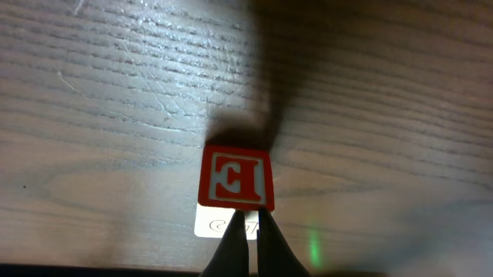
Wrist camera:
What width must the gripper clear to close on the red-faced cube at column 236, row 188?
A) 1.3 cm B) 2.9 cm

B

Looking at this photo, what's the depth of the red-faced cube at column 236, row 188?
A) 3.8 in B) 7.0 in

A

